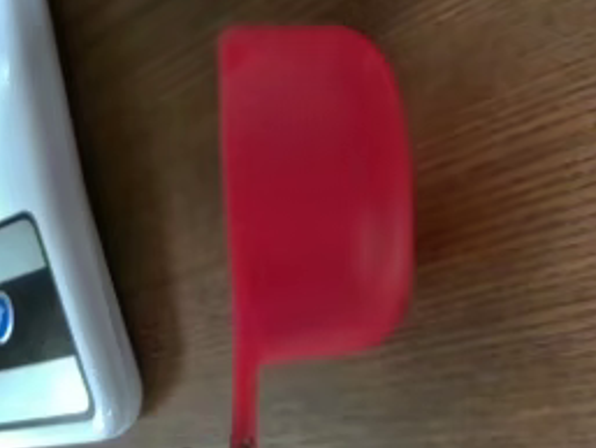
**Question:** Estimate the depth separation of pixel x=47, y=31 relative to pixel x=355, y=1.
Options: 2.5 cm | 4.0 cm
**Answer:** 4.0 cm

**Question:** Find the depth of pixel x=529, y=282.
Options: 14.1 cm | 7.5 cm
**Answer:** 14.1 cm

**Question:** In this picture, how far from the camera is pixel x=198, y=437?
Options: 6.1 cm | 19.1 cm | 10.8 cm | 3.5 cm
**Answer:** 19.1 cm

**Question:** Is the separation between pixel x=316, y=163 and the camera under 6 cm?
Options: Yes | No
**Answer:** No

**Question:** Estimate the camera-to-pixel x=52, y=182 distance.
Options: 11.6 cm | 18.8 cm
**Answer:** 18.8 cm

